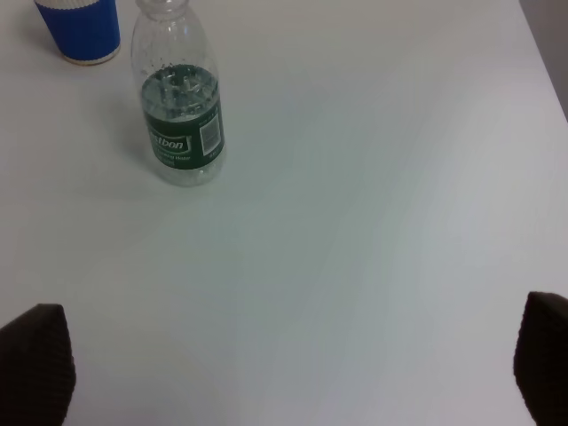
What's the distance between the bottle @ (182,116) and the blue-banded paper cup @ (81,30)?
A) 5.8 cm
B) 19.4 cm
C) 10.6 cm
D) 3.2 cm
B) 19.4 cm

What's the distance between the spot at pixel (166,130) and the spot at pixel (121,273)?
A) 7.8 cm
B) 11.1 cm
B) 11.1 cm

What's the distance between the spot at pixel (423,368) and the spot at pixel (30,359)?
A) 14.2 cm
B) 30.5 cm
B) 30.5 cm

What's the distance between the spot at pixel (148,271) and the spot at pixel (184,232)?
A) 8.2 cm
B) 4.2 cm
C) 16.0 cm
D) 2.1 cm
B) 4.2 cm

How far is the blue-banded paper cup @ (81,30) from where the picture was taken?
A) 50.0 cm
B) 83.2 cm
A) 50.0 cm

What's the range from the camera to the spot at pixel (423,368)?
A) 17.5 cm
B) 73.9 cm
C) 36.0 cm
C) 36.0 cm

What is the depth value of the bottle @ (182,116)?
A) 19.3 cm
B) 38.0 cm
B) 38.0 cm

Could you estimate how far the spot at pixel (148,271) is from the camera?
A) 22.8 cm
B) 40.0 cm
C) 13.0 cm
B) 40.0 cm

